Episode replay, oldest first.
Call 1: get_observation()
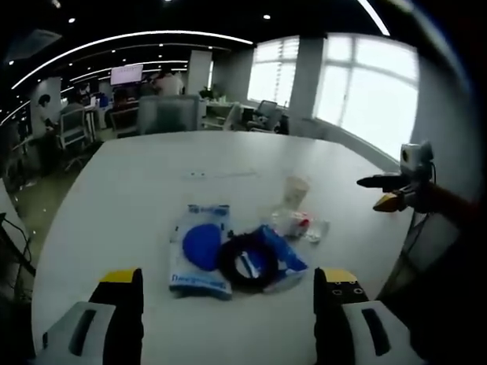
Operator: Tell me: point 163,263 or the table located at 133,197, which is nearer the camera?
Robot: Point 163,263.
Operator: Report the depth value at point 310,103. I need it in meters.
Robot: 2.50m.
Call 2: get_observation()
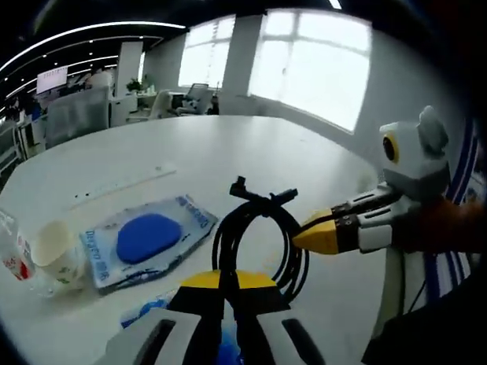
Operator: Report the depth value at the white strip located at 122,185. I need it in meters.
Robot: 0.31m.
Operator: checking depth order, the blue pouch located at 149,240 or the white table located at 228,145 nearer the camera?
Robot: The blue pouch.
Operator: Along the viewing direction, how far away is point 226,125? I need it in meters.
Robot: 0.81m.
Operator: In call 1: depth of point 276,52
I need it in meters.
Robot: 2.90m.
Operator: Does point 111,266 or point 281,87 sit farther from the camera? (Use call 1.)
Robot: Point 281,87.
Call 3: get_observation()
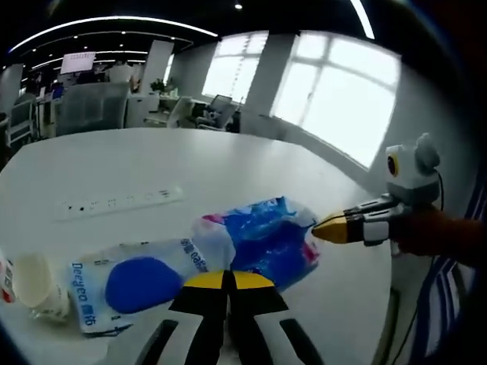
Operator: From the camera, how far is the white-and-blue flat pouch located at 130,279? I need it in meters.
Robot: 0.15m.
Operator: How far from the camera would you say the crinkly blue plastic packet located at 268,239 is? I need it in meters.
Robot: 0.13m.
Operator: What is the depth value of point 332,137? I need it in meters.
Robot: 1.98m.
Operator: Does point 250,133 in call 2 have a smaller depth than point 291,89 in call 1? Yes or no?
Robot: Yes.
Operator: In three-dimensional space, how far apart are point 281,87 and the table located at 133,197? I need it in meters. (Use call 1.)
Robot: 3.51m.
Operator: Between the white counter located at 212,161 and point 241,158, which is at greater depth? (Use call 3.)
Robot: Point 241,158.
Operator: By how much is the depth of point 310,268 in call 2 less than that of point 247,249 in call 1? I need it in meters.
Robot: 0.09m.
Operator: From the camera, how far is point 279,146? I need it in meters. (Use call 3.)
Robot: 0.98m.
